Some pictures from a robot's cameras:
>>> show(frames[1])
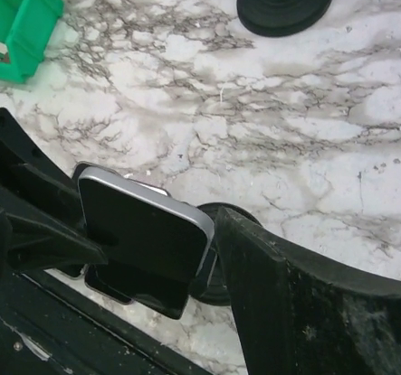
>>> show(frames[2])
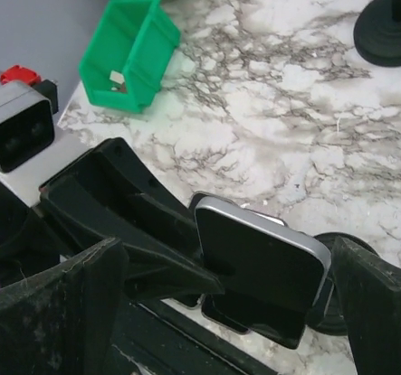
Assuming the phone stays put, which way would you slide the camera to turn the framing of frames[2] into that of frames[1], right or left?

right

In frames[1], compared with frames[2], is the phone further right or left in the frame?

left

